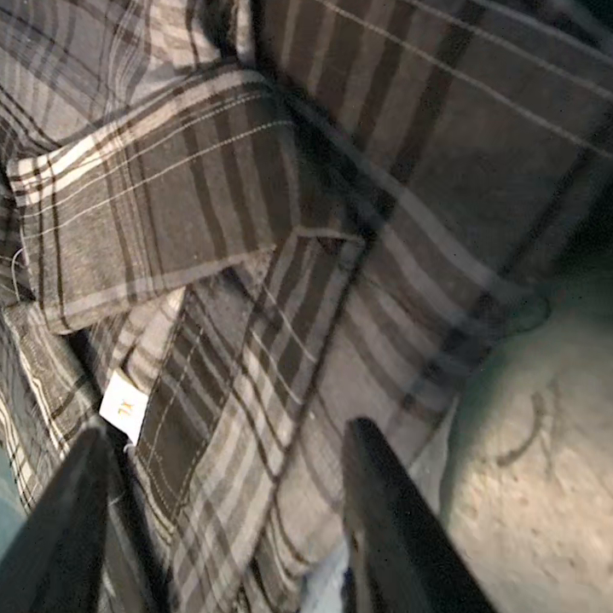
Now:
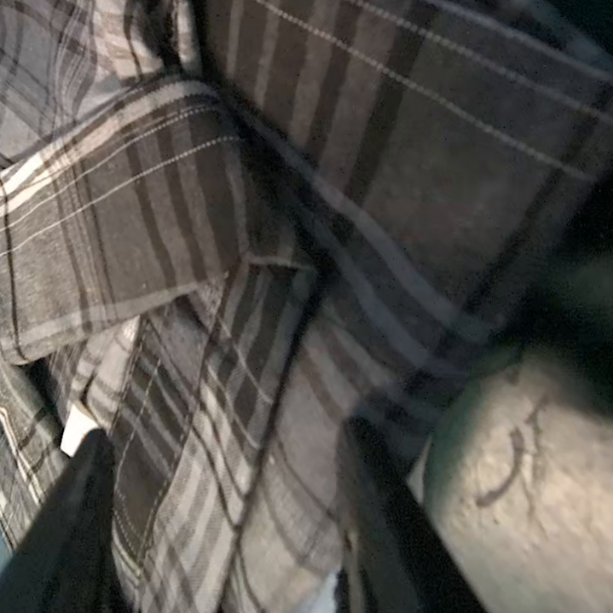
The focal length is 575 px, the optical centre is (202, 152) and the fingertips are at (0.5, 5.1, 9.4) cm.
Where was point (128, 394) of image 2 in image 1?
[169, 361]
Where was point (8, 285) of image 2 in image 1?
[53, 259]
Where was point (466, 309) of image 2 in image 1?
[501, 274]
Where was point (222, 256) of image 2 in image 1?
[273, 228]
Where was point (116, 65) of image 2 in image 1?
[172, 55]
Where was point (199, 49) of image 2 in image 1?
[255, 41]
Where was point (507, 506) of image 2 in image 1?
[526, 464]
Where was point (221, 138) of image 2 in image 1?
[276, 122]
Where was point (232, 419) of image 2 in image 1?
[276, 378]
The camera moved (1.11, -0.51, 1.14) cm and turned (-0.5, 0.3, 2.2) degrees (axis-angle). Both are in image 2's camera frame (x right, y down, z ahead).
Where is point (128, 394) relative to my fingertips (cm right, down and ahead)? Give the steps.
In image 1: (169, 361)
Lens distortion: small
Without the rotation = (169, 361) rotated by (0.5, -0.3, -2.2) degrees = (174, 357)
Shift in x = 174 - 128 = 46 px
Pixels from centre = 174 - 202 = -28 px
Depth = (focal length · move right - pixels from centre · move ahead) / shift = (575 · 1.11 - (-28) · 1.14) / 46 = (638.25 - (-31.92)) / 46 = 670.17 / 46 = 14.6 cm
Right of the camera ≈ -1.9 cm
Down from the camera ≈ 5.8 cm
From the fingertips = (right, down, depth) - fingertips = (-1.9, 5.8, 14.6) - (0.5, 5.1, 9.4) = (-2.4, 0.7, 5.2) cm
Would the fingertips close on that exact spot? no
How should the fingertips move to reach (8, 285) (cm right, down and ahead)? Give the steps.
In image 1: (53, 259)
Lens distortion: small
Without the rotation = (53, 259) rotated by (0.5, -0.3, -2.2) degrees = (54, 260)
Shift in x = 54 - 8 = 46 px
Pixels from centre = 54 - 202 = -148 px
Depth = (focal length · move right - pixels from centre · move ahead) / shift = (575 · 1.11 - (-148) · 1.14) / 46 = (638.25 - (-168.72)) / 46 = 806.97 / 46 = 17.5 cm
Right of the camera ≈ -5.9 cm
Down from the camera ≈ 3.8 cm
From the fingertips = (right, down, depth) - fingertips = (-5.9, 3.8, 17.5) - (0.5, 5.1, 9.4) = (-6.4, -1.3, 8.1) cm
Would the fingertips close on that exact spot? no
